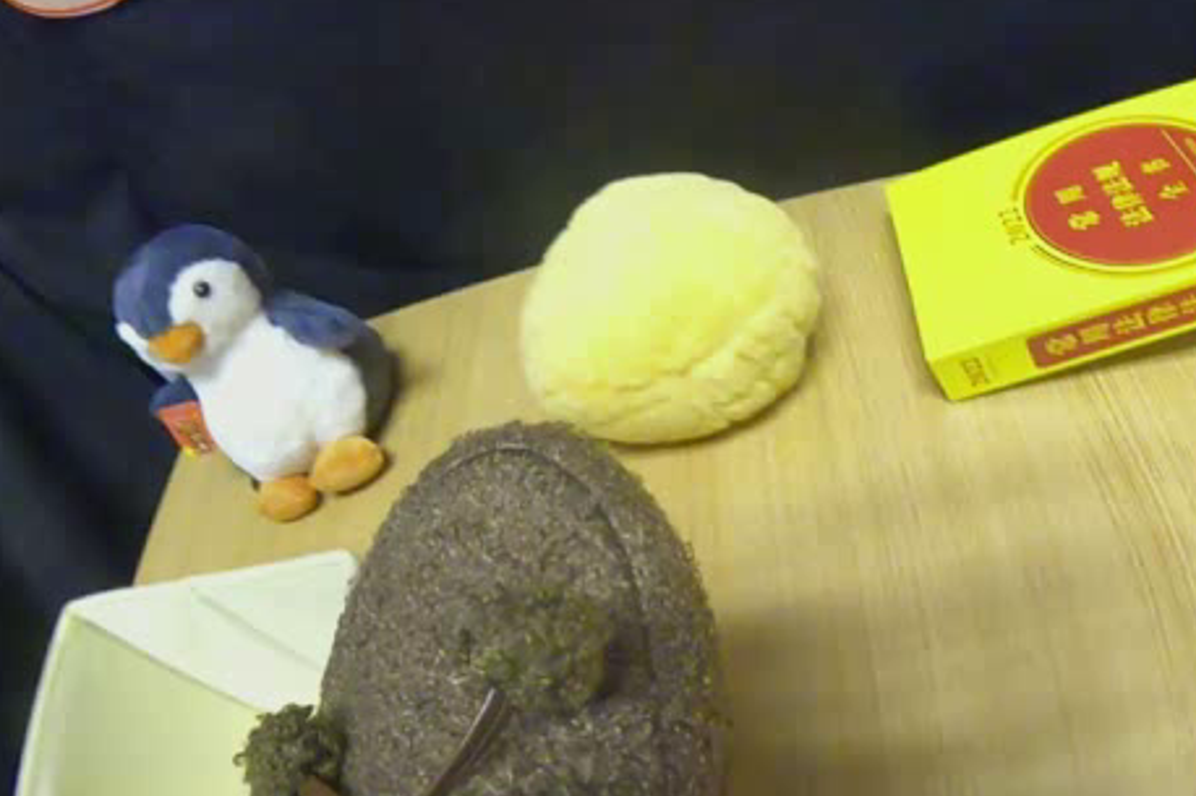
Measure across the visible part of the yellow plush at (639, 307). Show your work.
Real size ≈ 15.4 cm
Edges: (523, 307), (818, 307)
Size in the image = 818 − 523 = 295 px
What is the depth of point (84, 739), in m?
0.315
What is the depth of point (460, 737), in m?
0.118
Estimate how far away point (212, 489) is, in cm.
62.7
